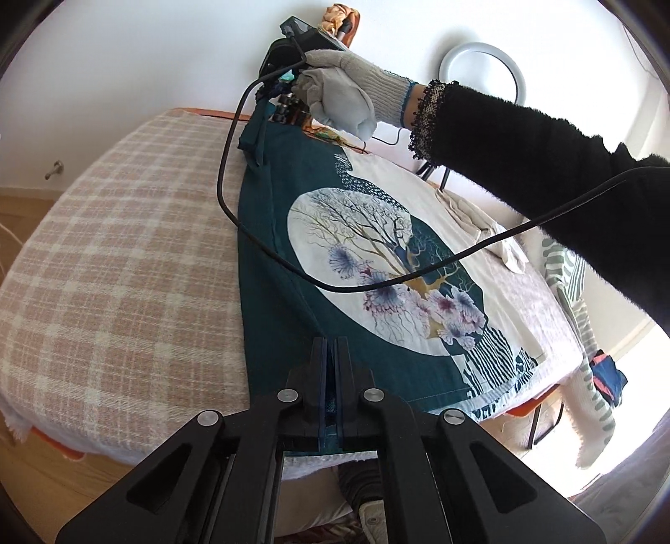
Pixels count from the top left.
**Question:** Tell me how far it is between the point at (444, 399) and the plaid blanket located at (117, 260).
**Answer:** 291mm

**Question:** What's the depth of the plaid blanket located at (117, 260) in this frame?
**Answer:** 153mm

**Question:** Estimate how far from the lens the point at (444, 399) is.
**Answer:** 185mm

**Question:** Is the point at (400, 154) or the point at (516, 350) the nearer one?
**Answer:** the point at (516, 350)

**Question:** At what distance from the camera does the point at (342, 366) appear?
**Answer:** 96mm

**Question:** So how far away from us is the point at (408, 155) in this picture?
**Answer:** 643mm

